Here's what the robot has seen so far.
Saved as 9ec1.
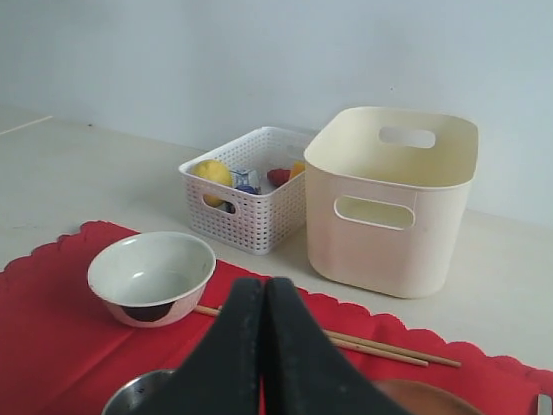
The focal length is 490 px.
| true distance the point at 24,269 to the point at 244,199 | 27 centimetres |
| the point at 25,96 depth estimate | 113 centimetres |
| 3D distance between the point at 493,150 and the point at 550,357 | 30 centimetres |
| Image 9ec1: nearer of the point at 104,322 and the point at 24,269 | the point at 104,322 |
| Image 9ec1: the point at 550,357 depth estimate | 48 centimetres |
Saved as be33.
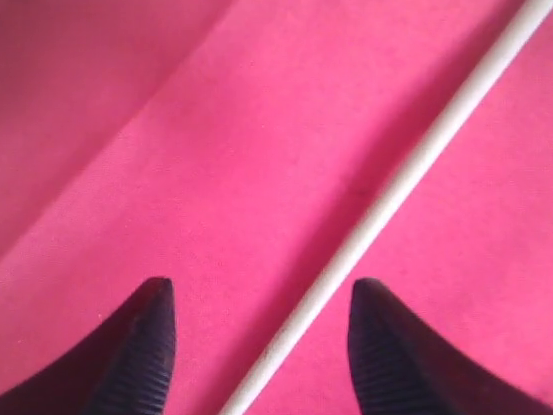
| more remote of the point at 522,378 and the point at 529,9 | the point at 522,378 |
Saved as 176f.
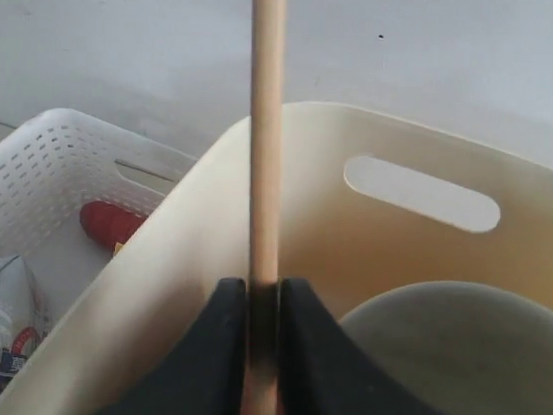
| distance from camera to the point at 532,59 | 23 centimetres |
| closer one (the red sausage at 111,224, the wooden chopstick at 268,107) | the wooden chopstick |
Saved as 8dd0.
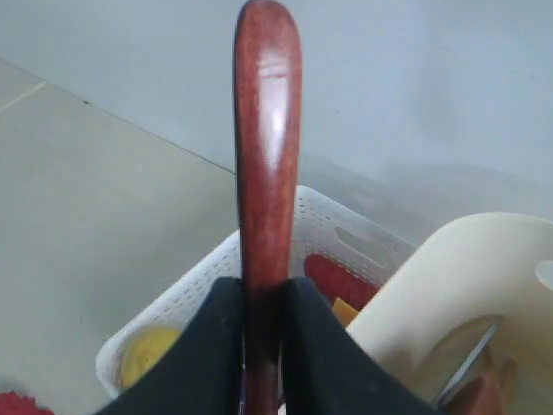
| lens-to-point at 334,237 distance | 44 centimetres |
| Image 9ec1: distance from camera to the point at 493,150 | 68 centimetres |
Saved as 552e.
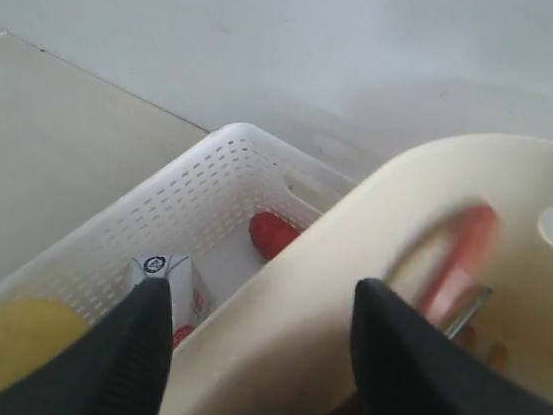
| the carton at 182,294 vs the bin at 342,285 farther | the carton |
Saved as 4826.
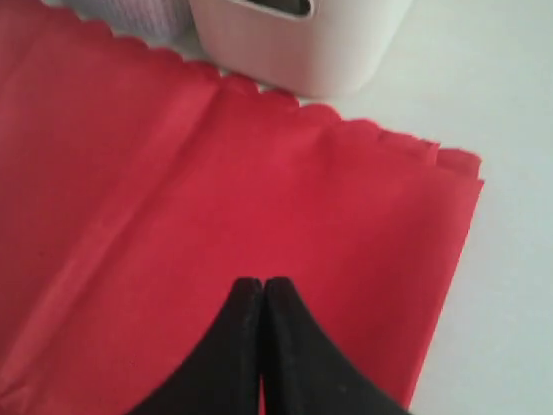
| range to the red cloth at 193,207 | 36 centimetres |
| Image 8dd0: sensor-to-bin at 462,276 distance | 34 centimetres |
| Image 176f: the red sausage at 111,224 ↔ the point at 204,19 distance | 15 centimetres |
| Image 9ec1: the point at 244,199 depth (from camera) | 59 centimetres |
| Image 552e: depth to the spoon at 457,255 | 25 centimetres |
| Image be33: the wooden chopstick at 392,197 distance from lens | 16 centimetres |
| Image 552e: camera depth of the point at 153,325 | 10 centimetres |
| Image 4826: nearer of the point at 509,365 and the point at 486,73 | the point at 509,365 |
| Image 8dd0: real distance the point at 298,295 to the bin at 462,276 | 26 centimetres |
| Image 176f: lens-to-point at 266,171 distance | 10 centimetres |
